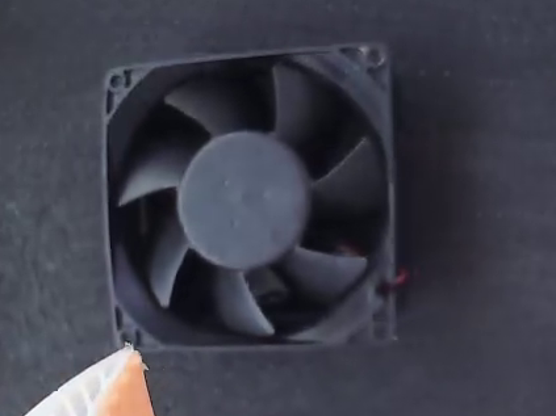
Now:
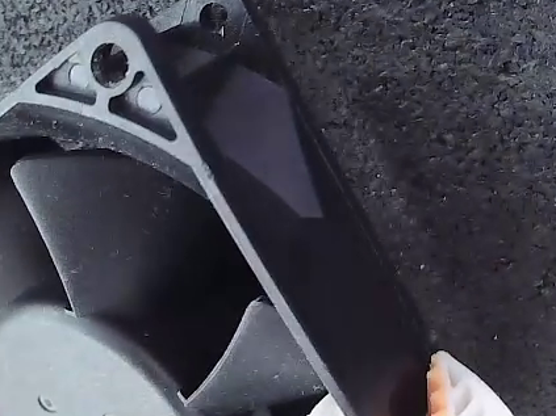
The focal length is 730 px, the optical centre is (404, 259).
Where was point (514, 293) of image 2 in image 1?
[455, 264]
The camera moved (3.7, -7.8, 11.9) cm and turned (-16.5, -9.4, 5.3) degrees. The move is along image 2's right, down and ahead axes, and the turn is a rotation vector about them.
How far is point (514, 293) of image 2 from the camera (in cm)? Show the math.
Same point in image 1: (455, 264)
Lens distortion: small
Corrected for the turn = (455, 264) rotated by (16.5, 9.4, -5.3) degrees = (573, 34)
Parallax in y = 34 - 293 = -259 px
Pixels from centre = 34 - 259 = -225 px
Depth = (focal length * move down - pixels from centre * move ahead) / parallax = (730 * (-7.8) - (-225) * 11.9) / (-259) = (-5694 - (-2677.5)) / (-259) = -3016.5 / (-259) = 11.6 cm
